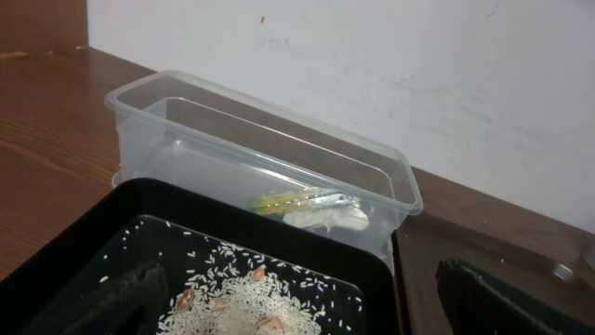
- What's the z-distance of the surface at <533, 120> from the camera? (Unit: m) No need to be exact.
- 0.53 m
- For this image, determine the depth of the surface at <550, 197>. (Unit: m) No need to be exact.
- 0.60 m
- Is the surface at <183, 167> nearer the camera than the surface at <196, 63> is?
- yes
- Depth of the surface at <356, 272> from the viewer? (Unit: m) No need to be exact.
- 0.30 m
